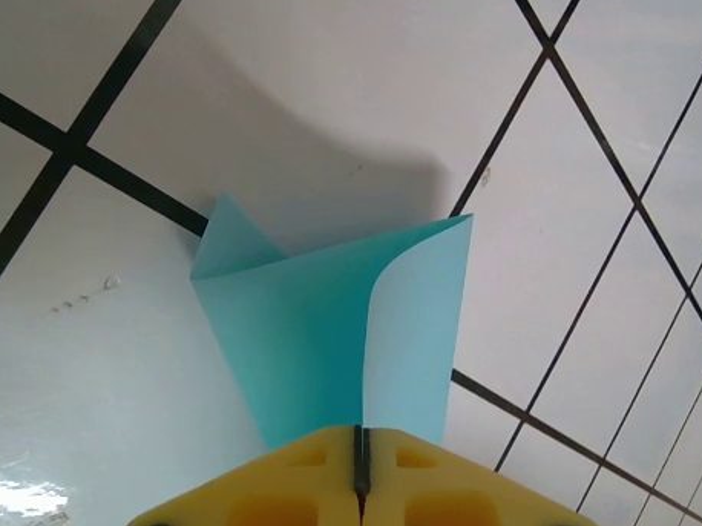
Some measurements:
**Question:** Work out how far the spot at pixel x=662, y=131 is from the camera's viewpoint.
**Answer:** 0.246 m from the camera.

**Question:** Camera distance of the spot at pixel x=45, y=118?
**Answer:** It's about 0.101 m away.

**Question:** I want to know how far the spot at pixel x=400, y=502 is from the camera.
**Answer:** Maybe 0.071 m.

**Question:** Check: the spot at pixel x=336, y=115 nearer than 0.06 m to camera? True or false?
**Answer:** false

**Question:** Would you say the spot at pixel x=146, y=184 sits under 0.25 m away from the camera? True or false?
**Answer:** true

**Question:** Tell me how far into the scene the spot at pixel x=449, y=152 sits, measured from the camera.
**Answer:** Roughly 0.167 m from the viewpoint.

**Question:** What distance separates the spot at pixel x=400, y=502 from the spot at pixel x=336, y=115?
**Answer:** approx 0.092 m

